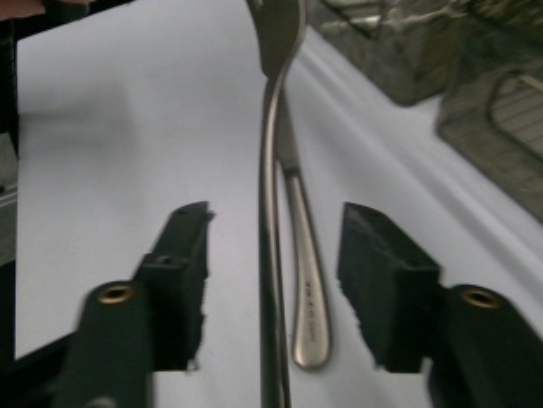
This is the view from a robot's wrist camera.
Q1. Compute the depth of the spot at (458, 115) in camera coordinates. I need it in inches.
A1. 9 inches

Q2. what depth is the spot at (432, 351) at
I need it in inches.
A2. 3 inches

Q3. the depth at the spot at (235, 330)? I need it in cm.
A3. 18 centimetres

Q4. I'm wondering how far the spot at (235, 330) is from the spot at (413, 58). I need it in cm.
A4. 18 centimetres

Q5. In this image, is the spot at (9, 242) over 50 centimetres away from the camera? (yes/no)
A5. yes

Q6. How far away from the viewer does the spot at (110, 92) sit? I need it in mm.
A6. 310 millimetres

